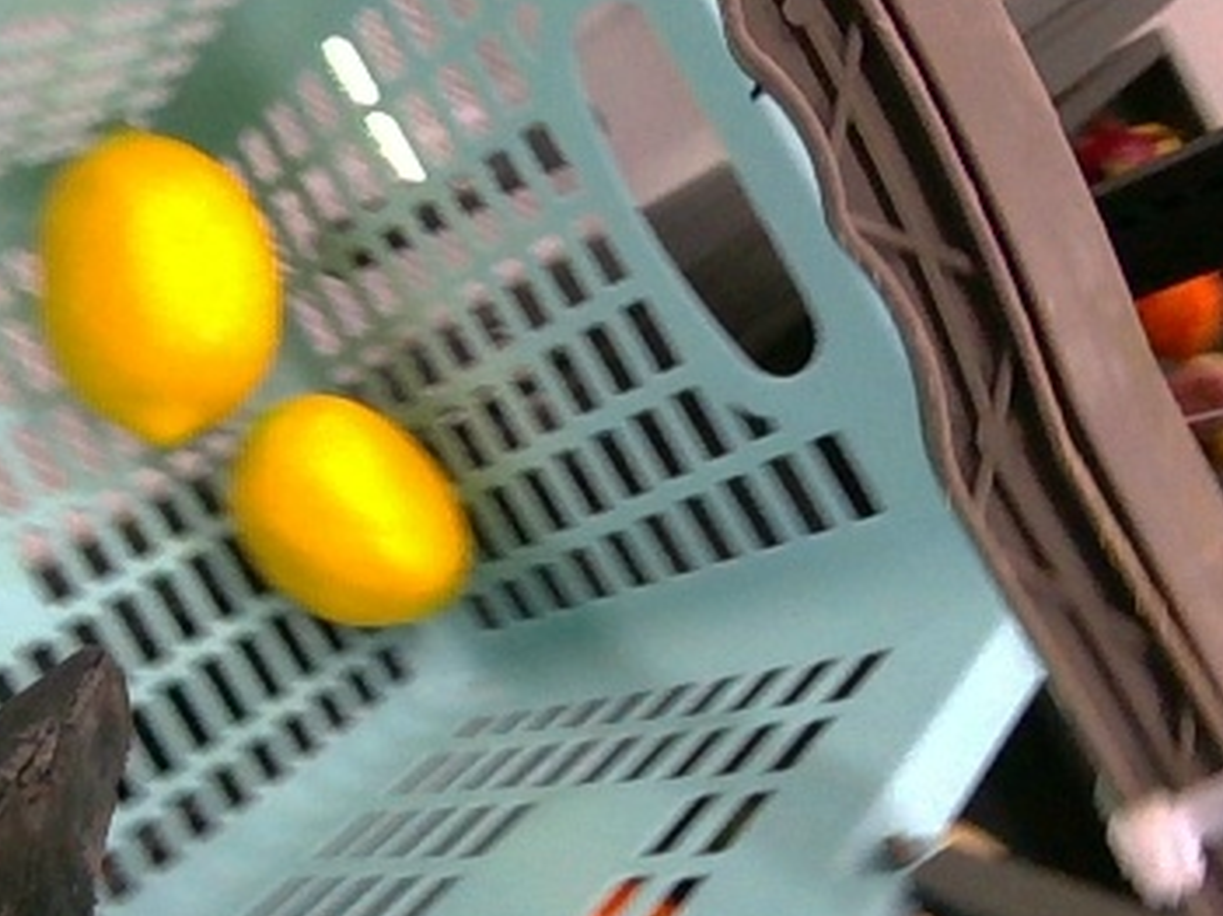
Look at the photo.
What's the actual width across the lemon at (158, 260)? 63 millimeters.
